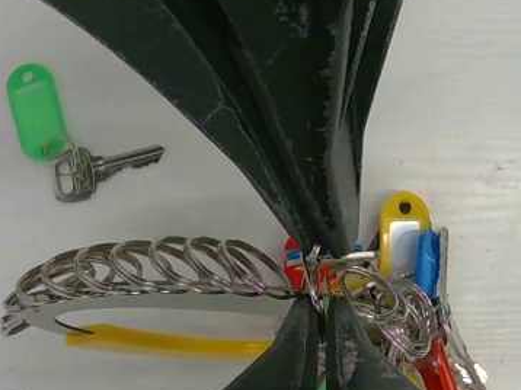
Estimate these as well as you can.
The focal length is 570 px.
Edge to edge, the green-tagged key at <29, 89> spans two centimetres.
